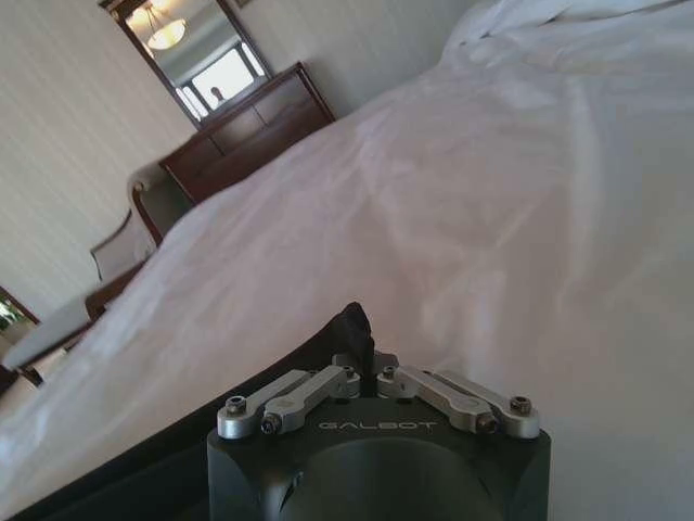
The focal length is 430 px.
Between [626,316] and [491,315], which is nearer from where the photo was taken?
[626,316]

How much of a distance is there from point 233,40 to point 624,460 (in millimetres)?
3291

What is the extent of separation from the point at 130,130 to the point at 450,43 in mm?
2674

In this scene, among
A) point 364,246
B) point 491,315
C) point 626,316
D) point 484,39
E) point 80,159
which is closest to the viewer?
point 626,316

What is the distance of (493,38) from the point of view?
0.87m

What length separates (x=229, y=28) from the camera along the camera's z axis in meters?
2.86

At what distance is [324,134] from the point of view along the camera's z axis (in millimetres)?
1175

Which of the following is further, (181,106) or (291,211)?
(181,106)

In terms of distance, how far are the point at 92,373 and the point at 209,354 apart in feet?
0.79

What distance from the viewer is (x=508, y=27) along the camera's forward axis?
0.87 m

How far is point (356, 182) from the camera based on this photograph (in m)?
0.57

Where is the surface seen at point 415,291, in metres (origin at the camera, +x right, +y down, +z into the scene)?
(0.053, 0.020, 0.306)

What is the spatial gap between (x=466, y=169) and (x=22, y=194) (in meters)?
3.96

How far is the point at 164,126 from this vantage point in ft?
10.31

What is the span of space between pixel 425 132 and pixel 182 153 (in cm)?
254.6

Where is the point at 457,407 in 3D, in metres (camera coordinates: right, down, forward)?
(0.033, 0.041, 0.121)

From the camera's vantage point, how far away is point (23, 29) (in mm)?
2855

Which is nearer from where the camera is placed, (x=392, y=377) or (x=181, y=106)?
(x=392, y=377)

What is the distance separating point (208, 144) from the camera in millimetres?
2757

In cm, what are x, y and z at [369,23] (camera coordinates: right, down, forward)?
(18.5, -164.5, 288.7)

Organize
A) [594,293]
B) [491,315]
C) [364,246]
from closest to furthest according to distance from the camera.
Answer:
[594,293], [491,315], [364,246]

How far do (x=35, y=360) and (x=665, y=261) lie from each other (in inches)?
147.41

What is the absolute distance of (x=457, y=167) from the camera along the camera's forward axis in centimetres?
42.9
